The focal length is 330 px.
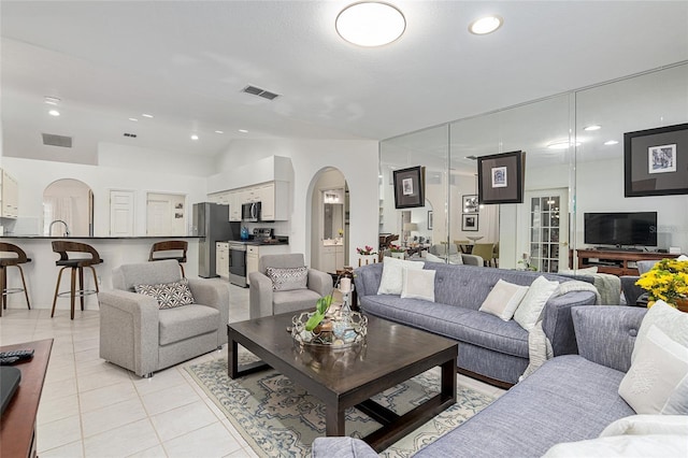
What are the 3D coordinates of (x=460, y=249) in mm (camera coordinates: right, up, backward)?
(1446, -260, -4105)

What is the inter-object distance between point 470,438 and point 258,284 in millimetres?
2760

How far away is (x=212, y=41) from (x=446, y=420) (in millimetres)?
3108

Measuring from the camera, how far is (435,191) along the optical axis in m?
4.41

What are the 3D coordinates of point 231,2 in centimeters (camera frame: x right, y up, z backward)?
(-68, 137, -200)

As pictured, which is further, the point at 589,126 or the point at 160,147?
the point at 160,147

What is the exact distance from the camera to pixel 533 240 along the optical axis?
3.48m

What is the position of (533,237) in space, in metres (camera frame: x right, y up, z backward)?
(1.99, -0.08, -3.48)

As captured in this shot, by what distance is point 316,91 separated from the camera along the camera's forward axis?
3.33 metres

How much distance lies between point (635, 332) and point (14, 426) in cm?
276

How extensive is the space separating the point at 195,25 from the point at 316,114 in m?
1.90

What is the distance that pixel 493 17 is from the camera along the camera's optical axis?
6.79 feet

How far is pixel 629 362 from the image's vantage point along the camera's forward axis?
1827 mm

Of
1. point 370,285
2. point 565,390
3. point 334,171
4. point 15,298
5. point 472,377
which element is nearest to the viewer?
point 565,390

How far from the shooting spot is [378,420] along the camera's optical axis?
208cm

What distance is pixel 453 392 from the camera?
91.4 inches

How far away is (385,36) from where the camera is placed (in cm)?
213

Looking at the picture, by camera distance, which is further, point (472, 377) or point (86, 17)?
point (472, 377)

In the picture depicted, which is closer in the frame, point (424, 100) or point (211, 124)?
point (424, 100)

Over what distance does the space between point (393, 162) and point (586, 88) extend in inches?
96.7

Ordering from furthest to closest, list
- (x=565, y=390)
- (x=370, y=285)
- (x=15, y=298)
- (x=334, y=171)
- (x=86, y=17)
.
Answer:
(x=334, y=171) > (x=15, y=298) > (x=370, y=285) > (x=86, y=17) > (x=565, y=390)

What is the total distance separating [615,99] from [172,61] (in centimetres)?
389

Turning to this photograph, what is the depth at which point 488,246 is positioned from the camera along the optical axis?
3836 millimetres
